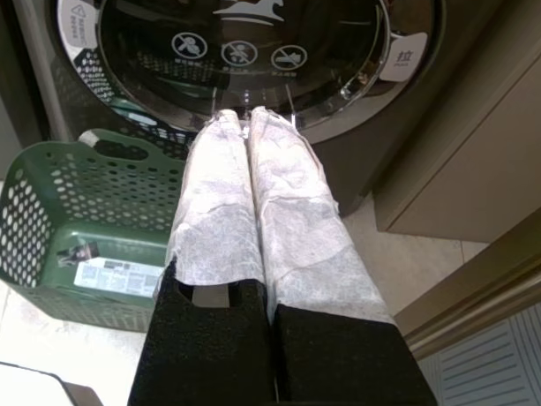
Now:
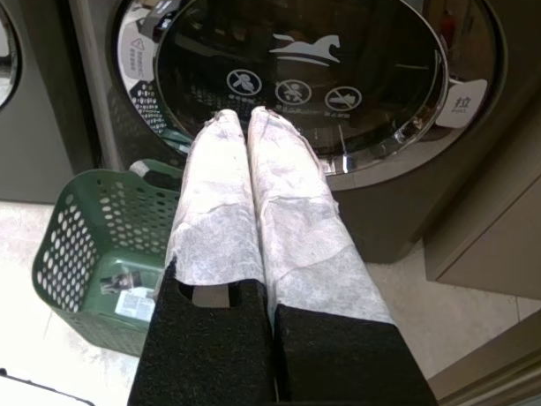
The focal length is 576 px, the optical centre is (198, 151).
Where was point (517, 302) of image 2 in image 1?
[462, 246]
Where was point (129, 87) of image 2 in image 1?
[73, 56]
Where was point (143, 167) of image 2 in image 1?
[93, 137]
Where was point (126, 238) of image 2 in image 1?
[81, 210]
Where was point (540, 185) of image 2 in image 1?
[479, 133]
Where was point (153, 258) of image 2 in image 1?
[108, 228]
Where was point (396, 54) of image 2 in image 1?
[339, 10]
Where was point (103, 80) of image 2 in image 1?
[46, 50]
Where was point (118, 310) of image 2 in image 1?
[77, 281]
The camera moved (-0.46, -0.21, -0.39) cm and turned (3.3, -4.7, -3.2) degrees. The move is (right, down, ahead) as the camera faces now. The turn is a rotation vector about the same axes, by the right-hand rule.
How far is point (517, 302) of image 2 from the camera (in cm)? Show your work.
In image 1: (462, 246)
Lens distortion: small
With the camera's turn undone = (462, 246) rotated by (-3.3, 4.7, 3.2) degrees = (518, 302)
Disparity in x = 518 - 517 = 1 px, too small to triangulate
Depth ≈ 121.4 cm
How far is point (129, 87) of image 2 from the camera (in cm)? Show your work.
In image 1: (73, 56)
Lens distortion: small
With the camera's turn undone = (73, 56) rotated by (-3.3, 4.7, 3.2) degrees = (127, 86)
Disparity in x = 127 - 129 = -2 px, too small to triangulate
Depth ≈ 88.4 cm
